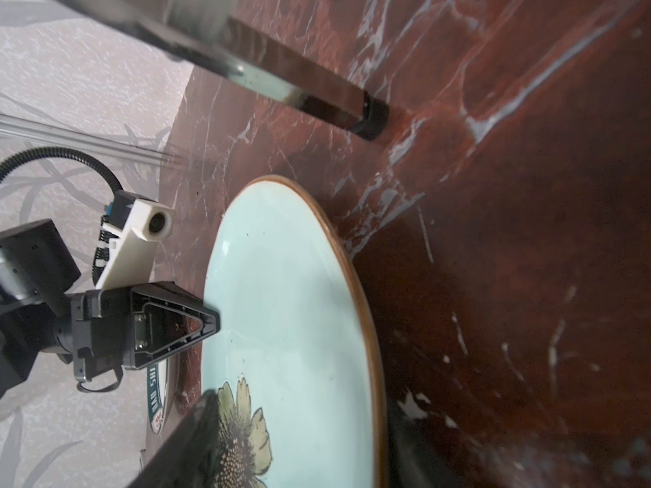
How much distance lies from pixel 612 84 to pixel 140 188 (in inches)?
34.50

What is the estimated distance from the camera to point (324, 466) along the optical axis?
0.379 feet

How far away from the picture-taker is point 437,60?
0.105 m

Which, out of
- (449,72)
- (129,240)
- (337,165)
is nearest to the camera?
(449,72)

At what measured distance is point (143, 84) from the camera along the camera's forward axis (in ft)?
1.664

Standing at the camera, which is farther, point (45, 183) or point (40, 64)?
point (45, 183)

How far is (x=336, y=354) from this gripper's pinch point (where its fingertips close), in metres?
0.027

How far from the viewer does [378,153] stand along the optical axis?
0.403ft

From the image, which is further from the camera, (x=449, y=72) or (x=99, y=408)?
(x=99, y=408)

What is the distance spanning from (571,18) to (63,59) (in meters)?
0.685

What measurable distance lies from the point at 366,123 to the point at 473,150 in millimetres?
42

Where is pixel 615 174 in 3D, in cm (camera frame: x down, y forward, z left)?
(-1.5, 7.1, -6.4)

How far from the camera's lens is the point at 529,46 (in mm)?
85

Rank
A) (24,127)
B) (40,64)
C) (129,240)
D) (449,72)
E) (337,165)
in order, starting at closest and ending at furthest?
(449,72) < (337,165) < (129,240) < (40,64) < (24,127)

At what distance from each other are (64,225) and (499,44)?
857mm

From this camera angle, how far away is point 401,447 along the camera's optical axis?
7.2 centimetres

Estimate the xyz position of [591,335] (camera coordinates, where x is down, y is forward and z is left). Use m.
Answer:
(0.020, 0.071, -0.060)

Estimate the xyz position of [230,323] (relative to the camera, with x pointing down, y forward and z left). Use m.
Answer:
(0.059, 0.210, 0.076)

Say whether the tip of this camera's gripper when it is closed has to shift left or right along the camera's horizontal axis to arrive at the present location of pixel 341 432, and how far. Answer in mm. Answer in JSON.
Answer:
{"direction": "right", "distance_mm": 19}

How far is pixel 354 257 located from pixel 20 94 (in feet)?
2.564

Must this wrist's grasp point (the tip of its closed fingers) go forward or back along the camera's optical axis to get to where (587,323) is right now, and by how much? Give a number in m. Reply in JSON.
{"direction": "back", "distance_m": 0.021}

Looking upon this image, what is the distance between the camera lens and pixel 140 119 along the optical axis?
600 mm

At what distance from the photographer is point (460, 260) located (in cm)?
9.4

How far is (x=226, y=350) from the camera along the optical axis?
214mm

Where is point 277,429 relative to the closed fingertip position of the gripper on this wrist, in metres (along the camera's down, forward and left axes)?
(0.044, 0.054, 0.014)

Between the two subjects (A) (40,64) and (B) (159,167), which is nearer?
(A) (40,64)

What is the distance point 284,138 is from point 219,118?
0.548 ft
